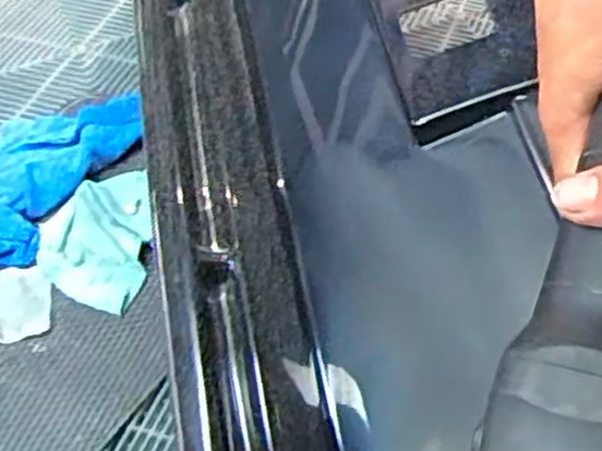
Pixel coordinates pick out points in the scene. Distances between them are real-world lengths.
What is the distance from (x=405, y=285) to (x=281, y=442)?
162 mm

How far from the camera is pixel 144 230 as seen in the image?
105.5 centimetres

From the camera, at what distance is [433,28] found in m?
0.528

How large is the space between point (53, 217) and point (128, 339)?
0.204m

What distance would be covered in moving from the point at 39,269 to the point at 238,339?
2.305 feet

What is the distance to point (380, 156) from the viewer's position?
0.507 m

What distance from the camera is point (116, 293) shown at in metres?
1.014

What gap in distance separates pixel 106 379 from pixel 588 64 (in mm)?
767

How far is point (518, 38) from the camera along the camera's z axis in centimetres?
48.6

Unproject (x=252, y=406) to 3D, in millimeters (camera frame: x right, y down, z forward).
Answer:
(-21, 92, 397)

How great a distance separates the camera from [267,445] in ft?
1.252

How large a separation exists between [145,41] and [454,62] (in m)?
0.209

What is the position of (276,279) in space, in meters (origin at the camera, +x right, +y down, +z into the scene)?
(-0.010, 0.032, 0.464)

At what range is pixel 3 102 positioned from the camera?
1.280m

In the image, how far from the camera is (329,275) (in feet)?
1.634

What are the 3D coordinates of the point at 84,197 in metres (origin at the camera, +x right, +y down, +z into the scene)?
(-0.261, -0.032, 1.069)

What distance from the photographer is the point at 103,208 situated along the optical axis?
41.58 inches

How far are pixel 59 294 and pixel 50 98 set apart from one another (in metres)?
0.362
